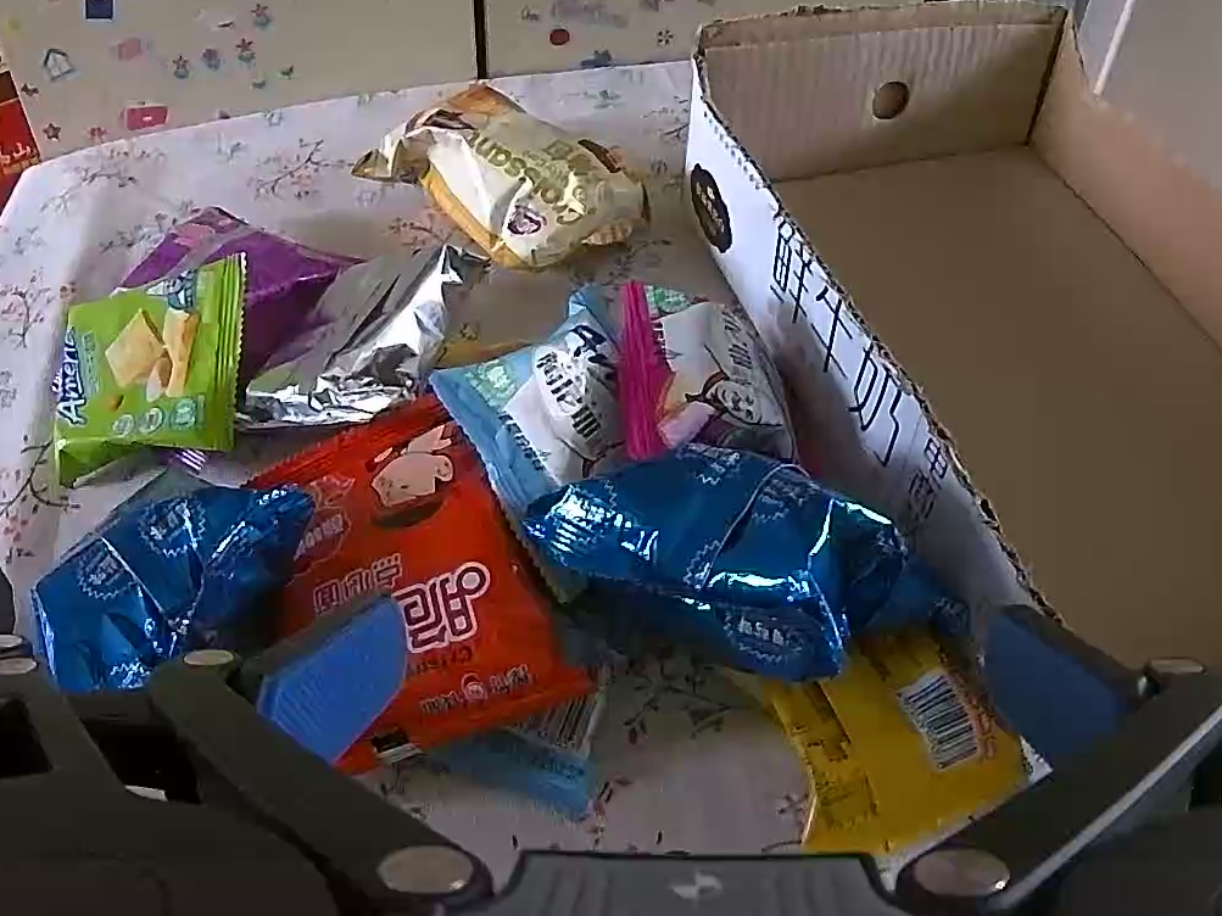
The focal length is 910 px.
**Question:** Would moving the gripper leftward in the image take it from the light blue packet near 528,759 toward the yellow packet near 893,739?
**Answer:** no

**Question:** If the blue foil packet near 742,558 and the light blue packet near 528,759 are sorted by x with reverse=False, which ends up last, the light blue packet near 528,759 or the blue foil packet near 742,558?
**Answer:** the blue foil packet

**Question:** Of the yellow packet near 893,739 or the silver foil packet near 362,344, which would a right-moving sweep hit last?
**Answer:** the yellow packet

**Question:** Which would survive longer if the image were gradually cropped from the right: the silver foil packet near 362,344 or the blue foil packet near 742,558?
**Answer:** the silver foil packet

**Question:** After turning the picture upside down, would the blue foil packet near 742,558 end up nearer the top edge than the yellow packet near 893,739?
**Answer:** no

